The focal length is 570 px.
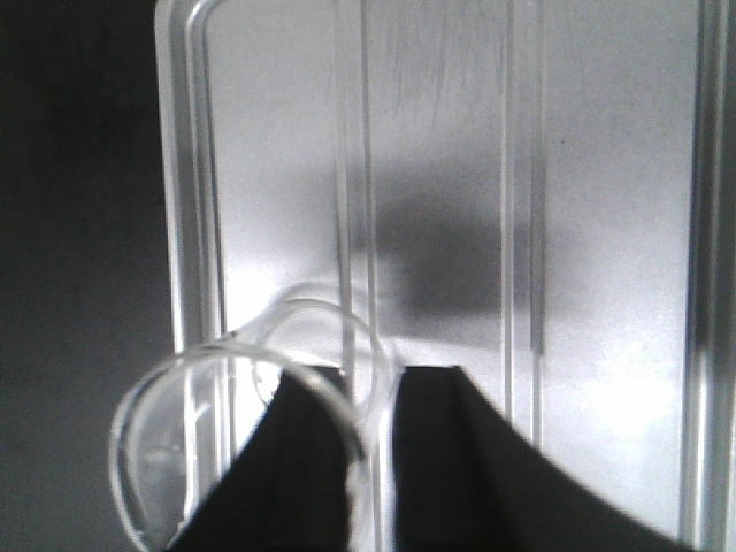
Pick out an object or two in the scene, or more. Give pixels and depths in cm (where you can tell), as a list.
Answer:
- clear glass beaker (171, 460)
- silvery tray (597, 230): 14.7 cm

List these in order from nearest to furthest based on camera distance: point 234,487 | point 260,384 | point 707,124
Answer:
1. point 234,487
2. point 707,124
3. point 260,384

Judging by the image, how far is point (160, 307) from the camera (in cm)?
17.3

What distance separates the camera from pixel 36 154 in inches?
6.86

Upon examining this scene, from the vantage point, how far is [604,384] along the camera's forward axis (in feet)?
0.49

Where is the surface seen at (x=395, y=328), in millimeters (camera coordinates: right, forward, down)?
(7, 157, 19)

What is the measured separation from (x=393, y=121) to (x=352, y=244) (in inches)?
1.37

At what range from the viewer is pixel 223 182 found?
15.9cm

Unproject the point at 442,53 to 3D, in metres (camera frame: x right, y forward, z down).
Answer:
(0.019, 0.148, -0.053)

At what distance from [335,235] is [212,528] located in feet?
0.32

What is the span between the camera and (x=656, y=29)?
0.457ft

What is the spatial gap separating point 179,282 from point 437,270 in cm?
7.2

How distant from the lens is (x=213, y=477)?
179mm

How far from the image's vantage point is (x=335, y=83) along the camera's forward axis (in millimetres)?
152

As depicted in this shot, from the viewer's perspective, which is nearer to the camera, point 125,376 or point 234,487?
point 234,487

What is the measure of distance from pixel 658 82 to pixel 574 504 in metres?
0.11

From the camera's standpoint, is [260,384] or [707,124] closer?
[707,124]

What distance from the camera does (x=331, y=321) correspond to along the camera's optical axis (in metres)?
0.16
